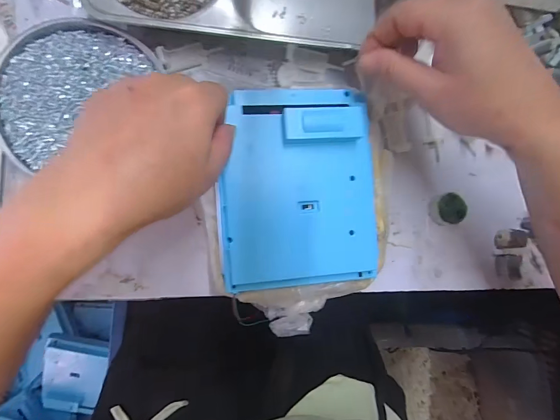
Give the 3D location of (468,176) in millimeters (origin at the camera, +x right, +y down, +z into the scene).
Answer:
(201, -36, 363)

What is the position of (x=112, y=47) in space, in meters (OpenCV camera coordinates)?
(-0.141, -0.137, 0.286)

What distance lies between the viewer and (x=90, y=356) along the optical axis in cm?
65.0

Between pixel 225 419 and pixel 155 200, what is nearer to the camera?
pixel 155 200

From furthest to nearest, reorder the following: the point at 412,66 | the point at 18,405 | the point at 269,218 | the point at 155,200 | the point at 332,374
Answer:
the point at 18,405, the point at 332,374, the point at 269,218, the point at 412,66, the point at 155,200

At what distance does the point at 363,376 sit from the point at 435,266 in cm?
16.9

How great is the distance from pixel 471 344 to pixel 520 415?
0.656 feet

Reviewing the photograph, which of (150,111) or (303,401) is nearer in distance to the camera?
(150,111)

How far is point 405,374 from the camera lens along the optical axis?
0.908m

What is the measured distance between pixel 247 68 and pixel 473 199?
0.880ft

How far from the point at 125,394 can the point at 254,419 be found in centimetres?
15.8

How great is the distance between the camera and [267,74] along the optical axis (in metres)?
0.327

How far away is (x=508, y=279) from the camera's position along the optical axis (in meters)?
0.358

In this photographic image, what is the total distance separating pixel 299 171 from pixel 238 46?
0.143 m

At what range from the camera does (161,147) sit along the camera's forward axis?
178mm

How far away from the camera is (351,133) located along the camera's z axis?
26.3 centimetres

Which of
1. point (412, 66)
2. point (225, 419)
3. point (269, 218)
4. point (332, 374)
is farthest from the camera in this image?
point (332, 374)

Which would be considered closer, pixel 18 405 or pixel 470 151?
pixel 470 151

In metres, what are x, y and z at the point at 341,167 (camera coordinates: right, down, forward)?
(0.050, -0.034, 0.276)

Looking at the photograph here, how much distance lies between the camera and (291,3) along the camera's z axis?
1.054 ft

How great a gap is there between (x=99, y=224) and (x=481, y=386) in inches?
41.03

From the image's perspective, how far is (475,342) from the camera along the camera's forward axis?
71.2 centimetres

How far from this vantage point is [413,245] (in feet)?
1.160
